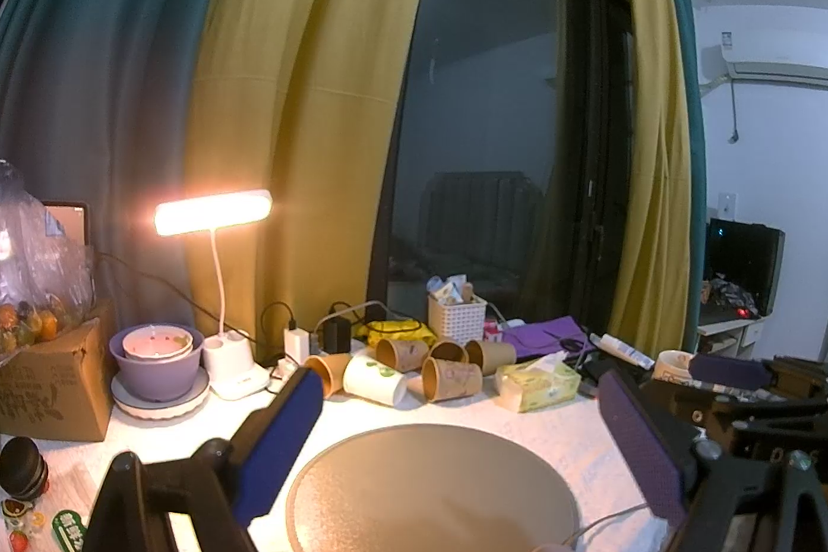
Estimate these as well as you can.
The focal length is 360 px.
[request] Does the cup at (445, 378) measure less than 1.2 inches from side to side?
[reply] No
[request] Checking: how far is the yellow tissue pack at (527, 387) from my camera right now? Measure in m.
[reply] 0.538
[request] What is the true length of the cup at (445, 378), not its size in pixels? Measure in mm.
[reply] 100
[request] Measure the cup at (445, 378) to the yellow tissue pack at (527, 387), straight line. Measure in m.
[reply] 0.128
